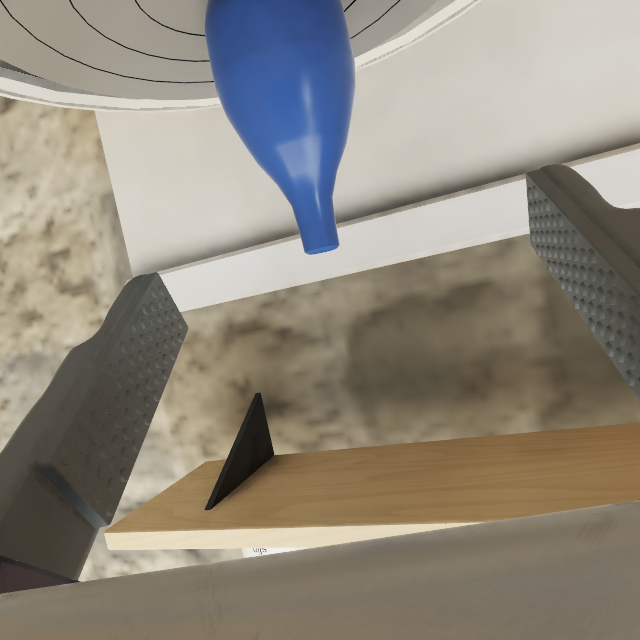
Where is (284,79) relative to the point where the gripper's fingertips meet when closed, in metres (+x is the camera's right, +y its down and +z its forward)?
(-0.022, -0.094, 0.089)

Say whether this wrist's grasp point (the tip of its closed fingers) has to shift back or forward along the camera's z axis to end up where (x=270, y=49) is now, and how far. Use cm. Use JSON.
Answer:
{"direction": "forward", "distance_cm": 8.6}

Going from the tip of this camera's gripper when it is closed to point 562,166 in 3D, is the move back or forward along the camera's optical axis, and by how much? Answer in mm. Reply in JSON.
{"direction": "back", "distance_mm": 20}

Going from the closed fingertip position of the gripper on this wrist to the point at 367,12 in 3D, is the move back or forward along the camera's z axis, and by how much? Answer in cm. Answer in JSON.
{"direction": "forward", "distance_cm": 17.1}

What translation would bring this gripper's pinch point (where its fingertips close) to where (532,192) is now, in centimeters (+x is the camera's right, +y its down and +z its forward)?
(4.7, -1.4, -2.0)

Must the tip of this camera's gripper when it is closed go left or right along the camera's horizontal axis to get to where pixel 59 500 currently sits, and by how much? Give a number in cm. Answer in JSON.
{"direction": "left", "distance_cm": 5.6}

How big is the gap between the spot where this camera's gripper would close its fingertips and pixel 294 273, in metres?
0.47

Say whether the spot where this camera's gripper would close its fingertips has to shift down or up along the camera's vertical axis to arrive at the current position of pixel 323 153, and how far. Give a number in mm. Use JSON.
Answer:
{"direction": "up", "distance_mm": 66}

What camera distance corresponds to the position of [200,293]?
66.4 cm

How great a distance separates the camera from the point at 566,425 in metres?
0.59

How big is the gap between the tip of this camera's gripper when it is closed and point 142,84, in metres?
0.28

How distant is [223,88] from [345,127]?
0.06 m

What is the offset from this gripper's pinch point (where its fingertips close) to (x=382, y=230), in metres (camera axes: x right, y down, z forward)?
(0.065, -0.084, 0.424)

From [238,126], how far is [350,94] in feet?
0.20

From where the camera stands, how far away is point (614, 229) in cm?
9.6

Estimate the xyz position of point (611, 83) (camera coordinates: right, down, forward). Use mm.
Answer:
(288, -234, 498)

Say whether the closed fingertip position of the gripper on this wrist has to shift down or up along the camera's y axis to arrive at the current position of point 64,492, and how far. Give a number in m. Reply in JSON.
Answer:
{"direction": "down", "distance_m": 0.051}

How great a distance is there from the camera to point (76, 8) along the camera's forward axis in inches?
9.99

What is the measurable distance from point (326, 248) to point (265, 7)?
0.374 feet

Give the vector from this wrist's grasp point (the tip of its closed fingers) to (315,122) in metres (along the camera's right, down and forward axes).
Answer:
(-0.008, -0.078, 0.099)
